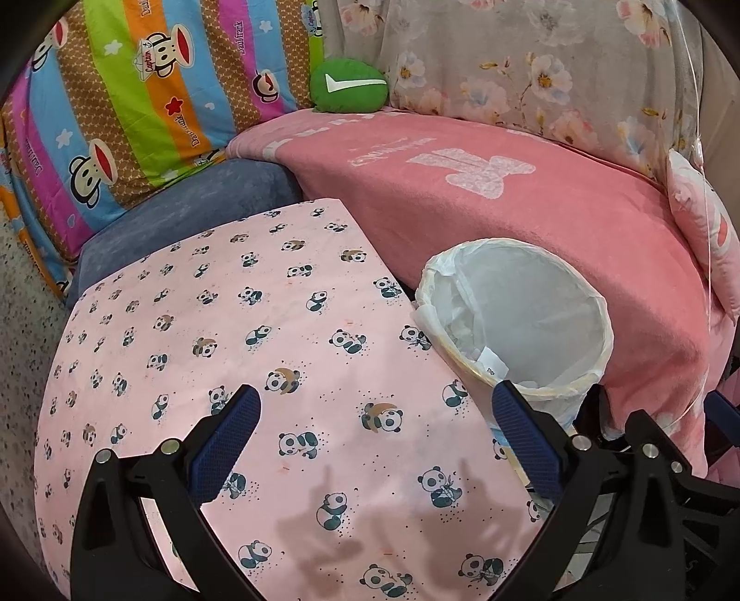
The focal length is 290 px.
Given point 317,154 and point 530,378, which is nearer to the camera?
point 530,378

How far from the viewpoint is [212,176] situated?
760mm

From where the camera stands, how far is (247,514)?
165 mm

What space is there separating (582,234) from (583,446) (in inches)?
16.43

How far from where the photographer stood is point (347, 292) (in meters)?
0.334

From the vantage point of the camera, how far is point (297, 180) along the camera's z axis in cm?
77.4

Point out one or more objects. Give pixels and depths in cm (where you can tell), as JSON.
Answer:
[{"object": "white slip", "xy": [490, 363]}, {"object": "tabletop", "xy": [222, 333], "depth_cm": 29.7}]

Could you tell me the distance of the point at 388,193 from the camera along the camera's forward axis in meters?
0.501

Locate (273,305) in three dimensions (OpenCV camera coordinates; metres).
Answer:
(-0.124, 0.003, 0.326)

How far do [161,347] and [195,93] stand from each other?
90.5 cm

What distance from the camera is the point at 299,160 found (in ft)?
2.144

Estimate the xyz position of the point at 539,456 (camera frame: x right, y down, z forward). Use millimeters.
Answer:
(50, 47, 67)

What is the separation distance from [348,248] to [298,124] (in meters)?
0.807

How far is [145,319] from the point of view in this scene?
12.42 inches

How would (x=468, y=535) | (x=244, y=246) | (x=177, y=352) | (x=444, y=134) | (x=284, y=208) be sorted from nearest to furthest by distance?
(x=468, y=535) → (x=177, y=352) → (x=244, y=246) → (x=284, y=208) → (x=444, y=134)

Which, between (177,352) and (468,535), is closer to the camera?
(468,535)

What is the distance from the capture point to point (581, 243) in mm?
336

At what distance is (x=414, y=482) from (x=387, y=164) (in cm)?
52.7
